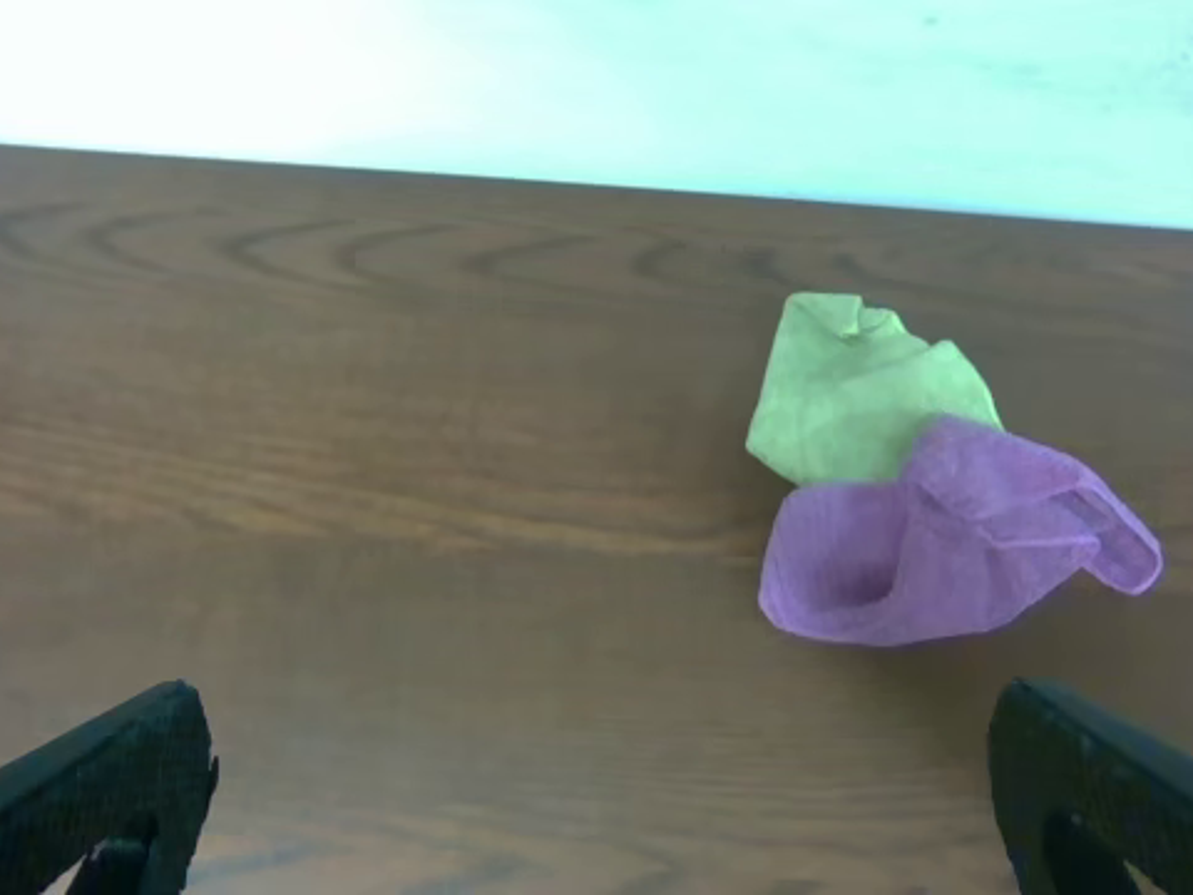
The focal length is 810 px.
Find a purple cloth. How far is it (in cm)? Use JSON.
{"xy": [910, 560], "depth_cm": 48.0}
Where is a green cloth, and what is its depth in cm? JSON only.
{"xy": [861, 381], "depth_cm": 55.8}
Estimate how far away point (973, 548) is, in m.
0.49
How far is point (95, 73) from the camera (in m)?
0.67
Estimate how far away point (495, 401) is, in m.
0.58
